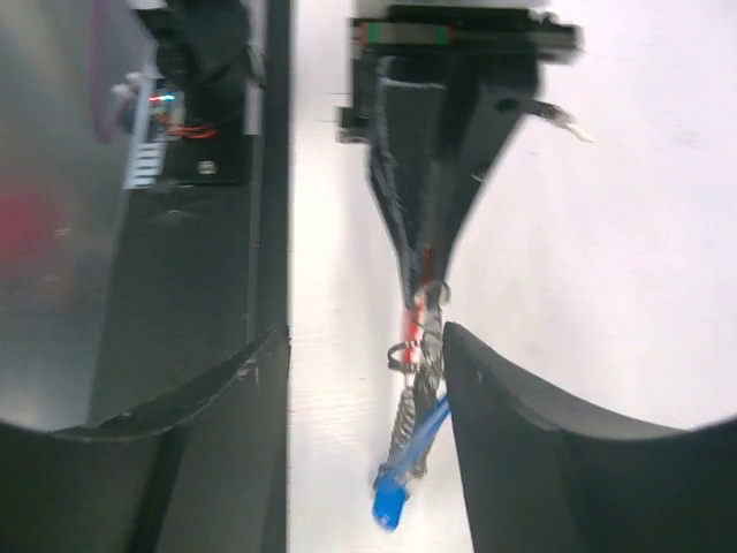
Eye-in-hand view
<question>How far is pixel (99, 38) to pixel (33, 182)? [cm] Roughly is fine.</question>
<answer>20</answer>
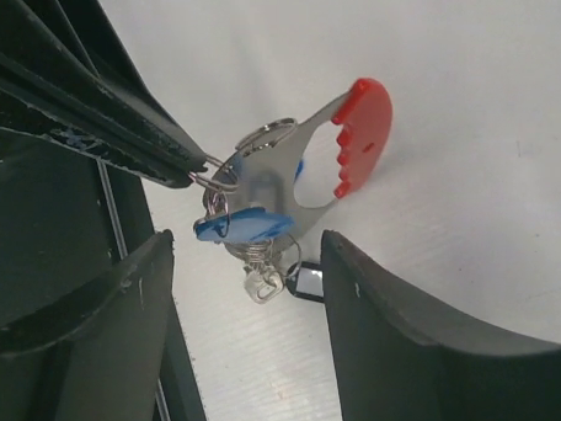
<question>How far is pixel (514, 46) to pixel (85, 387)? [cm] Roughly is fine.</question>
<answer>29</answer>
